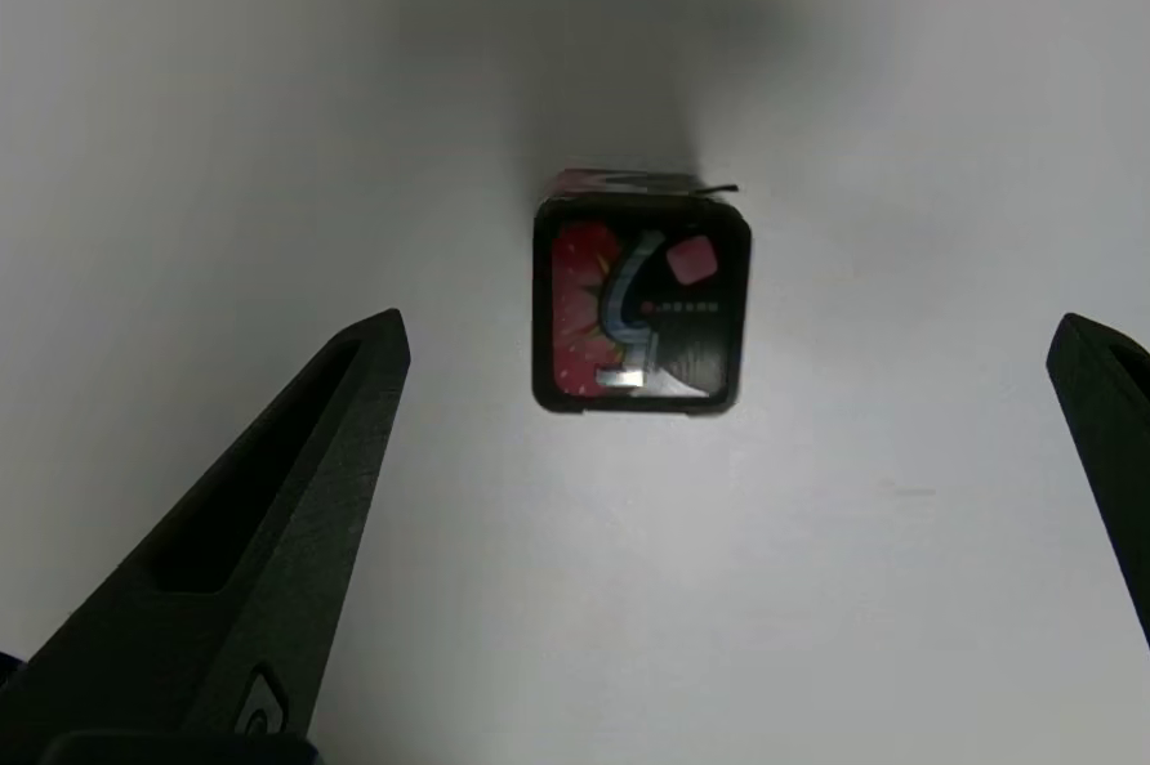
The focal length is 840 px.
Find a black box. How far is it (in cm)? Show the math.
Location: (640, 302)
Opposite edges: (532, 291), (747, 295)
Size in pixels = √((747 − 532)² + (295 − 291)²) = 215 px
Real size ≈ 4.2 cm
Distance = focal length × real size / size in pixels = 840 × 4.2 / 215 = 16.4 cm
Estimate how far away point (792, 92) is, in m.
0.24
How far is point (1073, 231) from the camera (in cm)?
25.7
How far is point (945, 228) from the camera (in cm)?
25.3
